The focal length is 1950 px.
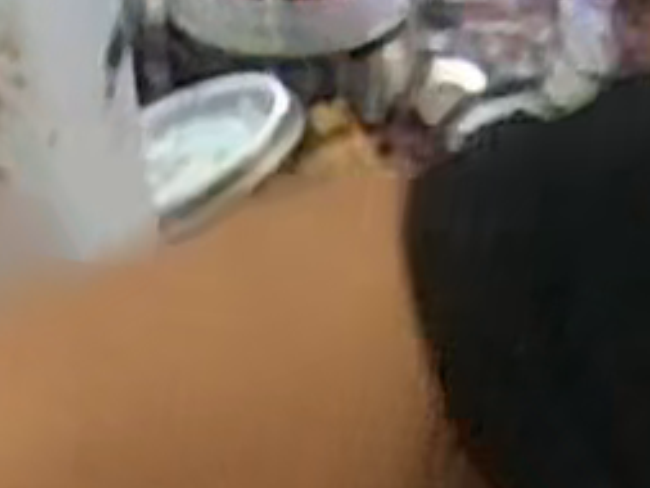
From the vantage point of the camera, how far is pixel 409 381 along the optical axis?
0.349 m

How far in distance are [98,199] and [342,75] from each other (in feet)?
0.817

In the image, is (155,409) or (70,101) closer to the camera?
(155,409)

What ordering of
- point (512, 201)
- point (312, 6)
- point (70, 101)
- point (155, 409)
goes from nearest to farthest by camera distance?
point (155, 409)
point (512, 201)
point (70, 101)
point (312, 6)

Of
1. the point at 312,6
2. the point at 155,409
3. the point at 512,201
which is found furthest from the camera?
the point at 312,6

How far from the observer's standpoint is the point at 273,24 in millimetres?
795

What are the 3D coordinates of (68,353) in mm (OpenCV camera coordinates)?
(-44, 19, 332)

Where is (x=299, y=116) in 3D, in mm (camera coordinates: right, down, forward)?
(-10, -49, 750)

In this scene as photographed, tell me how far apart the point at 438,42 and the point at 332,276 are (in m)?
0.534

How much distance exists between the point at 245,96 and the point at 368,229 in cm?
41.9

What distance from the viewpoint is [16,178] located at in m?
0.605

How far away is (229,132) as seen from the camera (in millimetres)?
784

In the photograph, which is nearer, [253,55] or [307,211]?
[307,211]

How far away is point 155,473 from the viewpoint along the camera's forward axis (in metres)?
0.332

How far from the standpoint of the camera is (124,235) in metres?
0.630

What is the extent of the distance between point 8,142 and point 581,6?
400 millimetres

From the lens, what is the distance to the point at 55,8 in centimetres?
58.7

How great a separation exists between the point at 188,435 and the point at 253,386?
0.60 inches

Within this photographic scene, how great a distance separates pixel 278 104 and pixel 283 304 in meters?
0.401

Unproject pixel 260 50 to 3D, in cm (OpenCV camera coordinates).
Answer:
(-2.7, -8.1, 80.7)

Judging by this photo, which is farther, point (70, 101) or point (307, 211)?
point (70, 101)

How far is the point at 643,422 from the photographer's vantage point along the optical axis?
427 millimetres

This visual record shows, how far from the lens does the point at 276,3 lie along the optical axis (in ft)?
2.563
